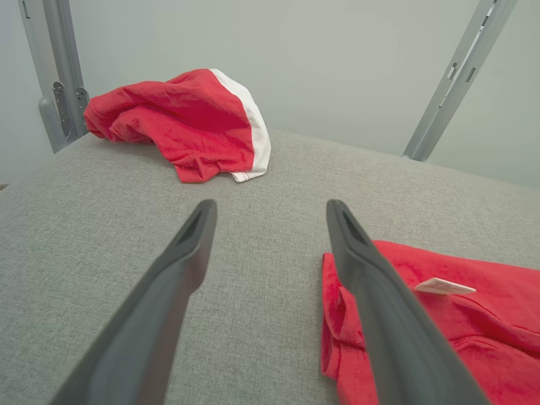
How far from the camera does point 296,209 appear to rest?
11.81 inches

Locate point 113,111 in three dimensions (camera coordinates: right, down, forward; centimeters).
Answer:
(-18.4, -10.7, 31.1)

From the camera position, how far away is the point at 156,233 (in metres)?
0.246

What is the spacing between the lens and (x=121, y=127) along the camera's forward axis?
310 mm

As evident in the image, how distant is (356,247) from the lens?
0.268 feet

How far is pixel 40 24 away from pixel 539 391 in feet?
3.288

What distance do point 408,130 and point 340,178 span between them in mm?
521

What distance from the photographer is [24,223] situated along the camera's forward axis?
23.6 cm

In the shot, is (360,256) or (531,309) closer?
(360,256)

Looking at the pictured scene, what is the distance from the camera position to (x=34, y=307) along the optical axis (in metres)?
0.184

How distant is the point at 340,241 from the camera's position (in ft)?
0.292

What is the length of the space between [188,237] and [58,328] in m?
0.165

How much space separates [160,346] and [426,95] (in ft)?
2.716

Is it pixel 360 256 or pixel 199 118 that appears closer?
pixel 360 256

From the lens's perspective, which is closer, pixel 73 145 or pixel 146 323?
pixel 146 323

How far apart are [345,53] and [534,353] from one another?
0.663 meters

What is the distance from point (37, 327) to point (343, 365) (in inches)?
8.03

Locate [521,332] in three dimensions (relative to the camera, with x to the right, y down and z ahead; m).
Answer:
(0.184, 0.096, 0.199)

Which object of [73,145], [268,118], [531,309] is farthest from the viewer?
[268,118]

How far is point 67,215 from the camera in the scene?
248 mm

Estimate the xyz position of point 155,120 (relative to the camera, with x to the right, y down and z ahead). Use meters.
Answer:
(-0.133, -0.096, 0.312)

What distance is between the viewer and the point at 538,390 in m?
0.183

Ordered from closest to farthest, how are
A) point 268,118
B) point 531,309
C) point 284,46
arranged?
1. point 531,309
2. point 284,46
3. point 268,118
